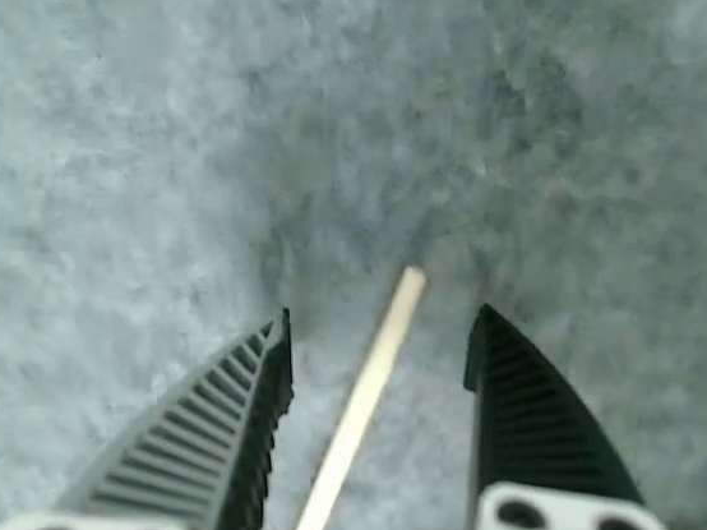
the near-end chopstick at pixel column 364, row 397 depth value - 5.0 inches
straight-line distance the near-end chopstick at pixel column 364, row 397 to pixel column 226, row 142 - 2.4 inches
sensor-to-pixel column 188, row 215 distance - 4.6 inches
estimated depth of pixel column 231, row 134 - 4.4 inches
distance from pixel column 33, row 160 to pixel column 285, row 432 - 3.1 inches
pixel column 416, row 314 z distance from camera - 4.9 inches
